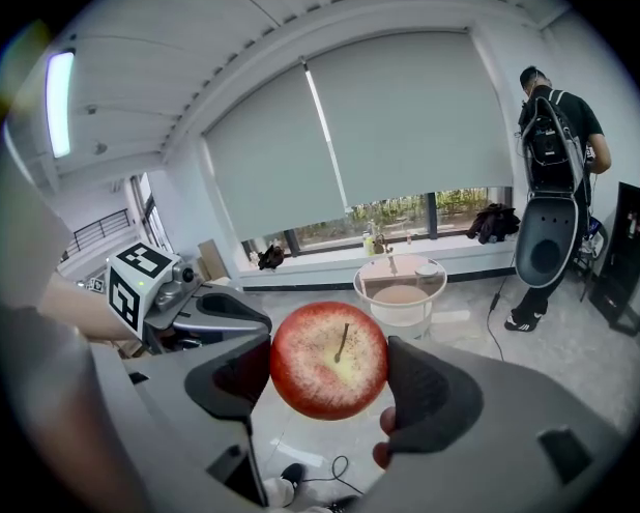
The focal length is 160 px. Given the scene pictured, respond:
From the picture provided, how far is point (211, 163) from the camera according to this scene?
6.702ft

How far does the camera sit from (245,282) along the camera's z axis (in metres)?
2.561

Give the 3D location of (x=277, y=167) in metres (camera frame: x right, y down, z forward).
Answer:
(-0.528, -1.083, 1.732)

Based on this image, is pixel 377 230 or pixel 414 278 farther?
pixel 377 230

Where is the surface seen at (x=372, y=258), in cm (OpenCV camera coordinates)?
(54.4, 2.1, 157.1)

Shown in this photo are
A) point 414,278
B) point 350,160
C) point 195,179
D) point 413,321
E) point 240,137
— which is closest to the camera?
point 413,321

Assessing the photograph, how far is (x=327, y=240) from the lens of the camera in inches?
83.63

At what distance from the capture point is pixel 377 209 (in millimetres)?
1710

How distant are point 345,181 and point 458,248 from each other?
1.320m

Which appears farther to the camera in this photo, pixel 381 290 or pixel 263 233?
pixel 263 233

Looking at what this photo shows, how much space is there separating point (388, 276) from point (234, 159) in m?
2.454

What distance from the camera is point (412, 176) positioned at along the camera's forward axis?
1.281 metres

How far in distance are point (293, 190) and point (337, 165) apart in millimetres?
594

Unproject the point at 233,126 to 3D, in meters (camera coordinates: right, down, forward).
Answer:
(-1.217, -1.801, 1.671)

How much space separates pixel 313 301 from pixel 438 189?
185.7 centimetres

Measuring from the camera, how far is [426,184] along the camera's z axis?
49.62 inches

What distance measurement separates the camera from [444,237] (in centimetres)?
144.2

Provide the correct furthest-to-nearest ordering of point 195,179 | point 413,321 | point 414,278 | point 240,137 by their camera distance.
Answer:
point 195,179 > point 240,137 > point 414,278 > point 413,321

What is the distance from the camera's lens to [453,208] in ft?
4.560

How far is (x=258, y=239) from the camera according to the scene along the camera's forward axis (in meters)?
2.664

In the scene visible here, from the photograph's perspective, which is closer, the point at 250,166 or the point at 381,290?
the point at 381,290

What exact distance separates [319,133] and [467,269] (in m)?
2.112

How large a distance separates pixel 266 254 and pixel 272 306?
72.1 cm
